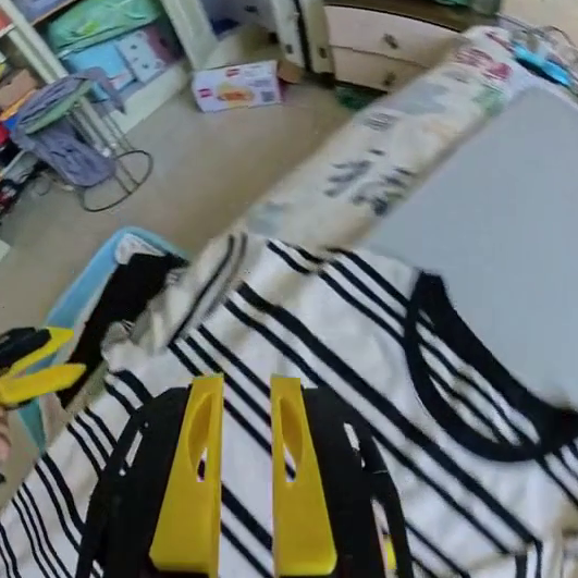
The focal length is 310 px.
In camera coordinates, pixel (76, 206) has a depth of 174 centimetres.
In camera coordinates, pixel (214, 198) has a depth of 151 centimetres.
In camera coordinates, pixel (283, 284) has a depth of 43 centimetres.
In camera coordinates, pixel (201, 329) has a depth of 42 centimetres.
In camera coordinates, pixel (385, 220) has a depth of 47 centimetres.
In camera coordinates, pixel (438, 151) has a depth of 57 centimetres.
